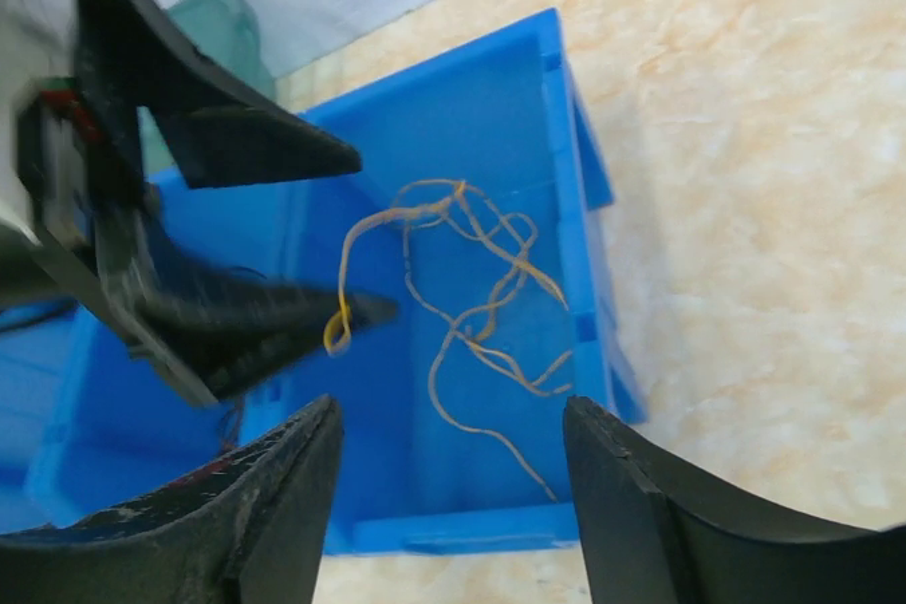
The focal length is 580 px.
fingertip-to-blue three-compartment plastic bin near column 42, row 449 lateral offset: Left 0.232 m
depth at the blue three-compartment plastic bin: 0.315 m
